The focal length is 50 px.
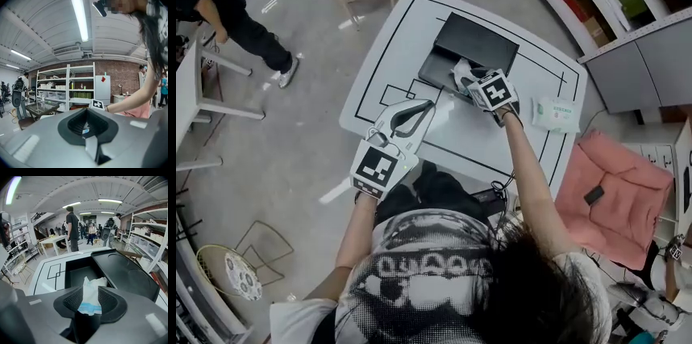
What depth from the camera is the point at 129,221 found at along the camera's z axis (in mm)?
1907

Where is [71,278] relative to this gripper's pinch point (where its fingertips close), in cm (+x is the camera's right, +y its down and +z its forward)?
(-5.8, 2.2, 9.1)

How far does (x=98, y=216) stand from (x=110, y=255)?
6181mm

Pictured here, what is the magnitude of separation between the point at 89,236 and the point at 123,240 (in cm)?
302.8

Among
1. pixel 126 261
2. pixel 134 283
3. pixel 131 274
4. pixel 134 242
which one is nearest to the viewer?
pixel 134 283

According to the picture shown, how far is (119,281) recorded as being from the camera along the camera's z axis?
0.100 m

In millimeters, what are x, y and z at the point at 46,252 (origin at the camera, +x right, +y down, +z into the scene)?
(-2134, -442, 2528)

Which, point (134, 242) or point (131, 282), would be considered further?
point (134, 242)

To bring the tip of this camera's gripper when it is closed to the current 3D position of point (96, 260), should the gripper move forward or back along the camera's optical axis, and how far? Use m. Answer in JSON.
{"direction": "forward", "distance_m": 0.065}

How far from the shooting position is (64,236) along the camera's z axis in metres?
1.433

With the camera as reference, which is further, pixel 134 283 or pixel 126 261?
pixel 126 261

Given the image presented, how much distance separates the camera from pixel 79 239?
13.001 ft

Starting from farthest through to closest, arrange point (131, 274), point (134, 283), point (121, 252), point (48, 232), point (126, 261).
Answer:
1. point (48, 232)
2. point (121, 252)
3. point (126, 261)
4. point (131, 274)
5. point (134, 283)

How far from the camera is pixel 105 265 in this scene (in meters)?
0.148

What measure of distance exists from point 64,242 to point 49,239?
0.908 meters

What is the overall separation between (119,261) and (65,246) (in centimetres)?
266.1

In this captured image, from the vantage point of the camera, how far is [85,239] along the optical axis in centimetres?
387.3

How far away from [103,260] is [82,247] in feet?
8.600

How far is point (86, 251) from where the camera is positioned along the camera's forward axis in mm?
389

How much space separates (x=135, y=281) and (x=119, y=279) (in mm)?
49

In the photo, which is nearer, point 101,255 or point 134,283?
point 134,283

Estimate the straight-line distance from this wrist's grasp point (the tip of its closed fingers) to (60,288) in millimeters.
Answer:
126

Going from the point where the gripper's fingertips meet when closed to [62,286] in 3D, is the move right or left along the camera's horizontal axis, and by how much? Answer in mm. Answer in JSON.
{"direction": "left", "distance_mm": 93}

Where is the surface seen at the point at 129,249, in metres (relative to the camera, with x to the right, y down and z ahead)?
(0.884, -0.218, 0.720)

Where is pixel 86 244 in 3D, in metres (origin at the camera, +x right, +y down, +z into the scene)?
(0.137, -0.919, 2.913)

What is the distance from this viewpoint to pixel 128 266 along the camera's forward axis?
134 millimetres

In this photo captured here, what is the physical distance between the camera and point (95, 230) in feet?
8.283
